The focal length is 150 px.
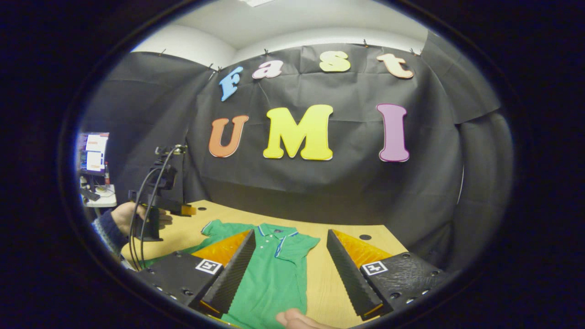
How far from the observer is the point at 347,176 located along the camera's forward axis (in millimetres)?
608

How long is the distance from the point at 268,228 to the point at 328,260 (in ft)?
1.016

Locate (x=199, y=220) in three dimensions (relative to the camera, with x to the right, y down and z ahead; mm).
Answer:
(-465, 288, 560)

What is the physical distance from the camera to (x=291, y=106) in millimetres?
728

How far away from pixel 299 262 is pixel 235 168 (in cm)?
64.7

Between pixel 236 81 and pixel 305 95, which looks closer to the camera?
pixel 305 95

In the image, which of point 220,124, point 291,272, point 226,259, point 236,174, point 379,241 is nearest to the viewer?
point 226,259

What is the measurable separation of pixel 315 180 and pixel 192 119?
3.632ft

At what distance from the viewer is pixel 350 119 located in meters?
0.619

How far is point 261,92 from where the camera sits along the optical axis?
80.8 cm

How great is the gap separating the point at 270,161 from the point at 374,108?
24.03 inches

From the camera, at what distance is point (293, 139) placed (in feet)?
2.313

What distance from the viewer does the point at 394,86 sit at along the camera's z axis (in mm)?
528

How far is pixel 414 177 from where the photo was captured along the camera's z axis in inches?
19.63

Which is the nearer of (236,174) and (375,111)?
(375,111)

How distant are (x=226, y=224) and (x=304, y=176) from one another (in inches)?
17.43

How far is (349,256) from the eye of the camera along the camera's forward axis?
0.284 ft

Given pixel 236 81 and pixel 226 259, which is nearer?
pixel 226 259

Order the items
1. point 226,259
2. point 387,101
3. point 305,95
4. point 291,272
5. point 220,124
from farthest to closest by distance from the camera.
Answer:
point 220,124 → point 305,95 → point 387,101 → point 291,272 → point 226,259

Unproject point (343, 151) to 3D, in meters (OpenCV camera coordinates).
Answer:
(0.218, -0.086, 0.620)

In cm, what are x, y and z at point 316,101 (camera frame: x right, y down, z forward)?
(11.6, -40.3, 68.9)

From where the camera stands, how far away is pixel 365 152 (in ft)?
1.893

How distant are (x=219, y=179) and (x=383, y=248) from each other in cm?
94.4
